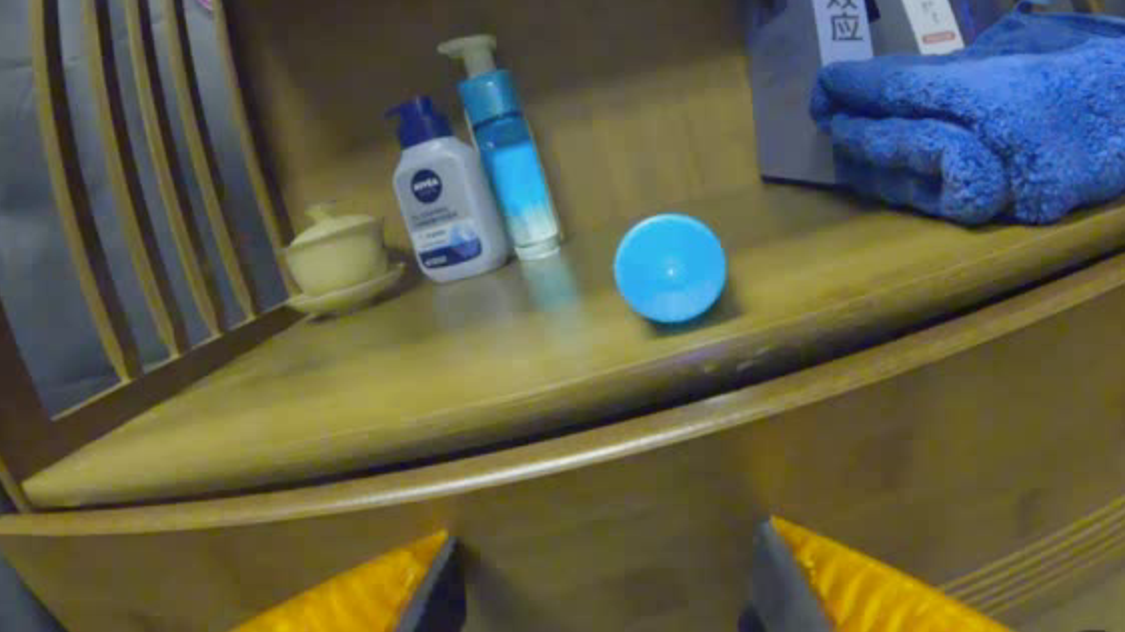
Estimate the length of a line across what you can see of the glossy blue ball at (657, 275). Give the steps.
Physical size ≈ 3.1 cm
Opposite edges: (619, 288), (723, 253)
Size in pixels = √((723 − 619)² + (288 − 253)²) = 110 px
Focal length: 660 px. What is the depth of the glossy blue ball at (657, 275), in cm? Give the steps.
Distance = focal length × physical size ÷ size in pixels = 660 × 3.1 ÷ 110 = 18.6 cm
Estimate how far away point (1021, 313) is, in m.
0.147
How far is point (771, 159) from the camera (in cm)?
47.6
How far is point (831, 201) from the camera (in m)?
0.335
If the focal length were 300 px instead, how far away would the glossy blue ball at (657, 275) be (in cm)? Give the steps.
Distance = focal length × physical size ÷ size in pixels = 300 × 3.1 ÷ 110 = 8.5 cm
